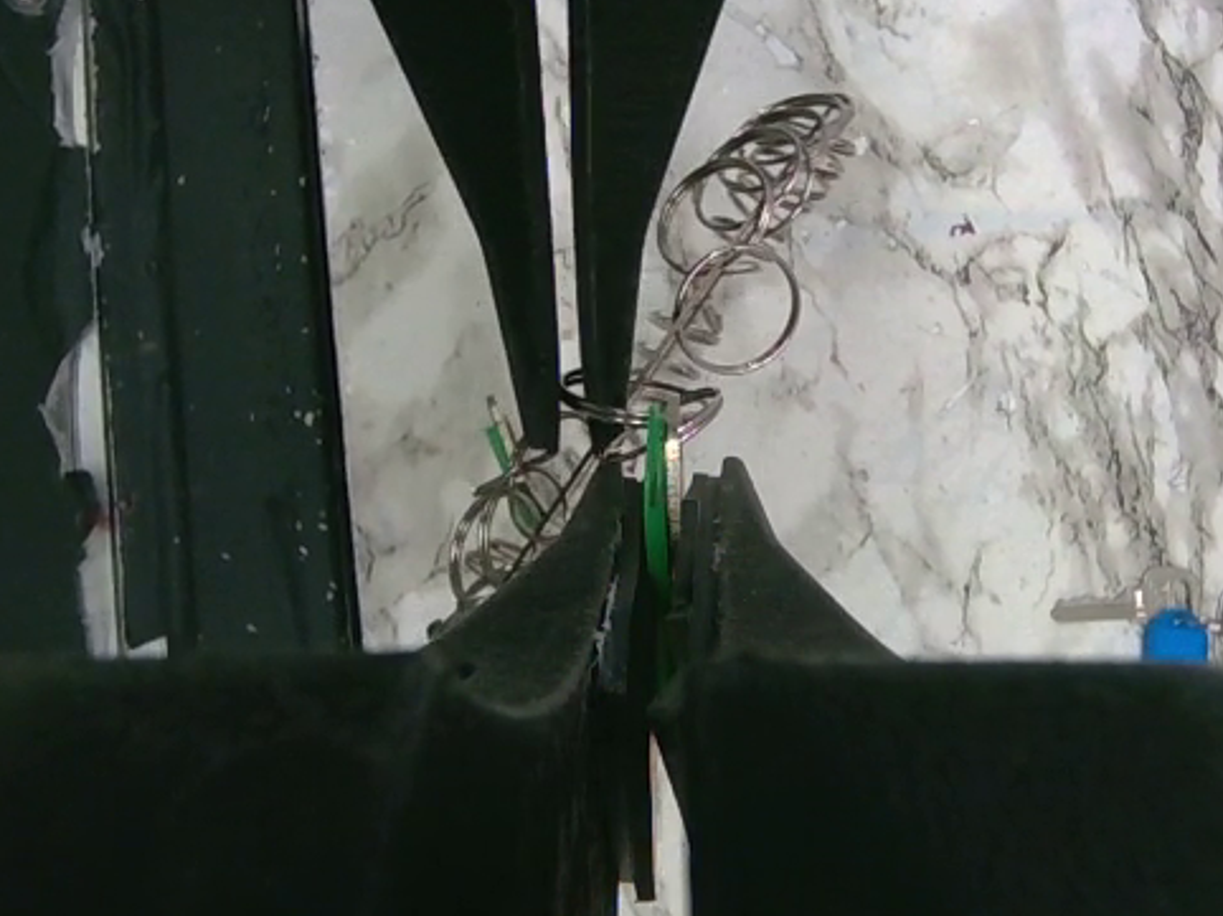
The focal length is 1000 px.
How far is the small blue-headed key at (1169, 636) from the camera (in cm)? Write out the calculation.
Physical size: about 2.3 cm
Opposite edges: (1143, 636), (1209, 636)
Size in the image = 1209 - 1143 = 66 px
Depth = focal length * physical size / size in the image = 1000 * 2.3 / 66 = 34.8 cm
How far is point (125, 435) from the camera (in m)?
0.291
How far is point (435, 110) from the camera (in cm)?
11.1
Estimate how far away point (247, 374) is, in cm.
30.0
